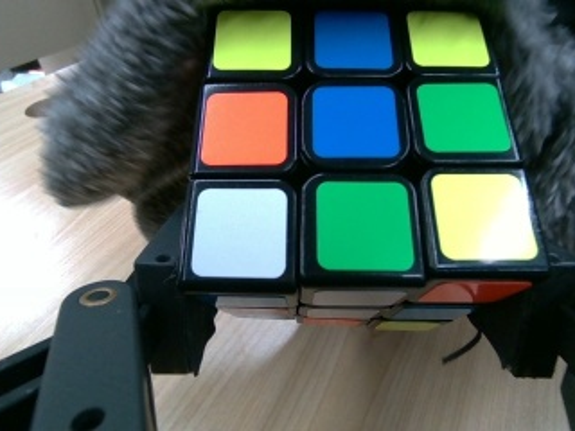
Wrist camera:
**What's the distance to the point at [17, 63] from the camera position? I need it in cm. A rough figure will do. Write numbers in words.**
One hundred forty-nine centimetres

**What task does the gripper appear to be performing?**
Grasping or handling a puzzle cube

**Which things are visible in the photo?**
The photo shows a colourful puzzle cube, black gripper parts, grey fuzzy material and a light wooden surface.

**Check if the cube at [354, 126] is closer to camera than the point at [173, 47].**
Yep

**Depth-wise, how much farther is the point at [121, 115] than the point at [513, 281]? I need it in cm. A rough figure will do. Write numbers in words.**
Four centimetres

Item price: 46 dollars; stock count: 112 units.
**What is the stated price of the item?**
46 dollars

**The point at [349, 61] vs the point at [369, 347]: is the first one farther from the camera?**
Nope

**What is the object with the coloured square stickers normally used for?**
It is normally used as a puzzle, solved by turning its layers until each face shows a single colour.

